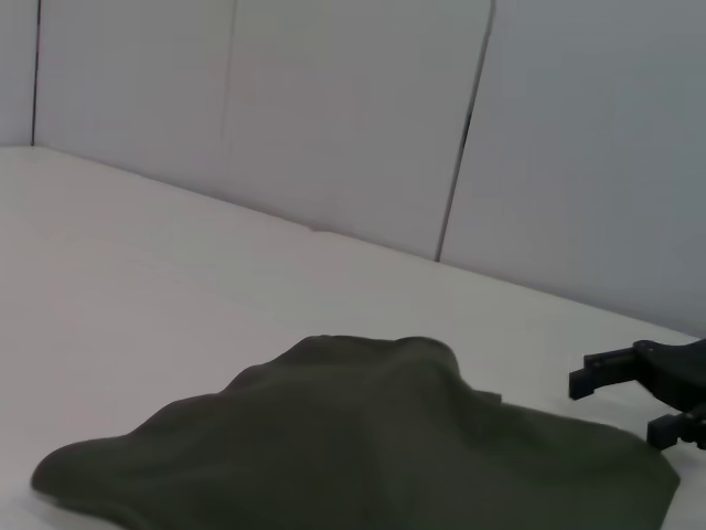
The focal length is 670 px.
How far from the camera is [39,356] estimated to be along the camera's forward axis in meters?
0.443

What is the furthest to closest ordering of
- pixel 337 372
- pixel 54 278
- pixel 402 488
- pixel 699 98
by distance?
pixel 699 98
pixel 54 278
pixel 337 372
pixel 402 488

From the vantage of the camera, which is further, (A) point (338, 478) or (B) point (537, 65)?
(B) point (537, 65)

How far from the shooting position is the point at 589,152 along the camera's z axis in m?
0.768

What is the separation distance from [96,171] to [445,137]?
528 mm

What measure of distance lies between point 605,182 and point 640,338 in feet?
0.590

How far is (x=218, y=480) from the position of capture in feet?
1.139

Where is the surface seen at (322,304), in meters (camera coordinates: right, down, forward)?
(-0.022, 0.034, 0.638)

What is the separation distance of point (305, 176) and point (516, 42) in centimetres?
32.0

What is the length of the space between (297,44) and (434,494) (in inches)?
26.91

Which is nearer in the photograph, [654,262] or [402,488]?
[402,488]

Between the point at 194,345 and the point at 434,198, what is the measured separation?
442 mm

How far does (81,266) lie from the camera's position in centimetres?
61.8

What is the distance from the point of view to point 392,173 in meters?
0.870

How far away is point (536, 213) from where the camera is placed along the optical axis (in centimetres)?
80.4

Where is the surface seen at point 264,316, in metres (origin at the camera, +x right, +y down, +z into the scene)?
(-0.070, 0.041, 0.580)

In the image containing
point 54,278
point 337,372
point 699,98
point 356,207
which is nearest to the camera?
point 337,372

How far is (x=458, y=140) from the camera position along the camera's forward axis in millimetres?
826

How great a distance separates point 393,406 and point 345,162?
1.657 ft

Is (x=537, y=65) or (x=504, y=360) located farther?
(x=537, y=65)

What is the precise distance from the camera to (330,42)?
0.872 metres

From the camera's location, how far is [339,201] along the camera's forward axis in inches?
35.80

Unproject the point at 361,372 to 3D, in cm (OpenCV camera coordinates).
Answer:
(1.1, 7.5, 48.3)
